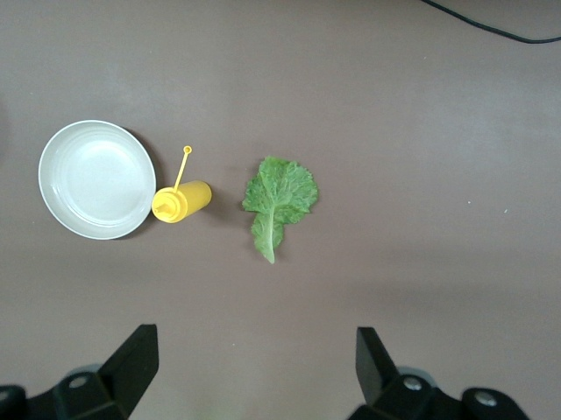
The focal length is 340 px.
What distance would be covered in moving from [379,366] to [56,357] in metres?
0.74

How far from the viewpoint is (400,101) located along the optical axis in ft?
1.81

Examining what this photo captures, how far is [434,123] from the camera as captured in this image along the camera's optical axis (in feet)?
1.82

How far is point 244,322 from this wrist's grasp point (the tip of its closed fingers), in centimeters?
48.5

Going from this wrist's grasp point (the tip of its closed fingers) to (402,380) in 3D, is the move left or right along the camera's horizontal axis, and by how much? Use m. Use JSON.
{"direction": "right", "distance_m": 0.049}

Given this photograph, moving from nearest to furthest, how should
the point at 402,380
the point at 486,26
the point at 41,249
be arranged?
the point at 402,380, the point at 486,26, the point at 41,249

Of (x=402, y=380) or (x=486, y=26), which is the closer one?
(x=402, y=380)

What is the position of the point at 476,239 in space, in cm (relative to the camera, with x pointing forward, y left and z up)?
(58.6, -33.6, -4.8)

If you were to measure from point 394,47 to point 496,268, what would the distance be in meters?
0.42

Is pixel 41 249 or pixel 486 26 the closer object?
pixel 486 26

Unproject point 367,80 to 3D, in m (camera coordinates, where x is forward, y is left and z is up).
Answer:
(0.548, -0.137, 0.212)

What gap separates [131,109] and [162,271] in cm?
28.6

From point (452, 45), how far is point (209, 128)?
1.361 ft

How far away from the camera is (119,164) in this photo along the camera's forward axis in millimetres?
575

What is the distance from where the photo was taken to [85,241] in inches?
23.83

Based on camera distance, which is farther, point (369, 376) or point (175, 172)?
point (175, 172)

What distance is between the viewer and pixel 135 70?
0.55 meters

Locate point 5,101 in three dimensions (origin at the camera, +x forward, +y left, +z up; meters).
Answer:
(0.568, 0.468, 0.187)

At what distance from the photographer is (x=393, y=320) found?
0.61 m

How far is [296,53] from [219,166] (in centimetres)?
22.3

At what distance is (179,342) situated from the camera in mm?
633

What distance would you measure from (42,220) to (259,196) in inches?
15.55

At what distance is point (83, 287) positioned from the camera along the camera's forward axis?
620mm

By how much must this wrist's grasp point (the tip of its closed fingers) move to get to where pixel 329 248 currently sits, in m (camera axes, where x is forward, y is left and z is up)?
(0.432, -0.092, -0.004)

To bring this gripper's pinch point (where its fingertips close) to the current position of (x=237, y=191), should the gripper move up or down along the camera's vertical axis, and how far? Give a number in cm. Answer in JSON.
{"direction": "up", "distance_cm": 9.5}

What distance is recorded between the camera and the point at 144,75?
0.56 meters

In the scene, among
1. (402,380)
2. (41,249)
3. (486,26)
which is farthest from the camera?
(41,249)
